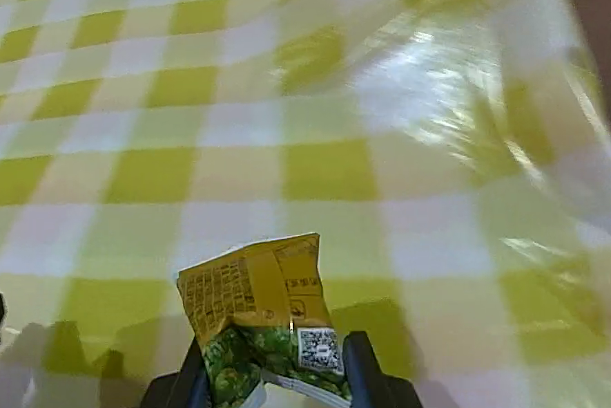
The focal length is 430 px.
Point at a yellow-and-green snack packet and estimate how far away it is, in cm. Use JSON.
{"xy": [255, 306], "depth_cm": 11.2}
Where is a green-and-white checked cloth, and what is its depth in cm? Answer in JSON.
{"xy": [163, 85], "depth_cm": 33.5}
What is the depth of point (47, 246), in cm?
22.0
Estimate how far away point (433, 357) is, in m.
0.175
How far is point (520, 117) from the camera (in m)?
0.218
